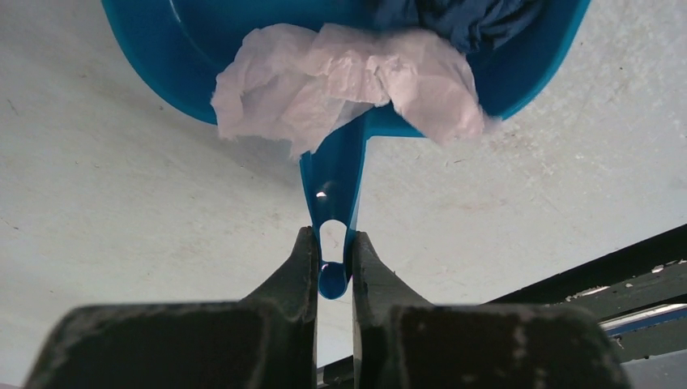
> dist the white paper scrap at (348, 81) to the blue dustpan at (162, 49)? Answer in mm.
Around 56 mm, point to point.
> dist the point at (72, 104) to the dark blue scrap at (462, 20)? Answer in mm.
Around 143 mm, point to point.
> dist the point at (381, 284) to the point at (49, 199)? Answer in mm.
Around 180 mm, point to point.
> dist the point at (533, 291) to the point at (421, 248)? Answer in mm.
Around 91 mm, point to point.
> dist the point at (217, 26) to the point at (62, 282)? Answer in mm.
Around 221 mm, point to point.
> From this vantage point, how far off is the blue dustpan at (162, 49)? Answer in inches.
About 3.9 in.
